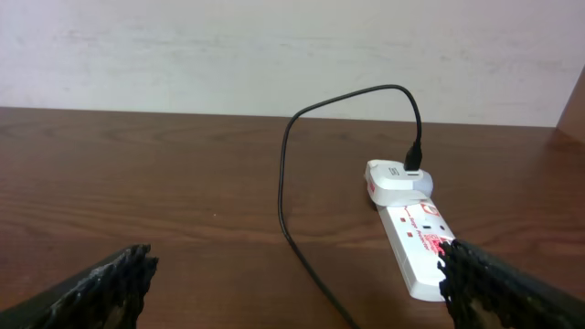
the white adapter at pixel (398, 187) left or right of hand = right
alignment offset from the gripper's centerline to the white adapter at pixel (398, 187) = right 5in and down 4in
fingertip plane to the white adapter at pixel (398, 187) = 9in
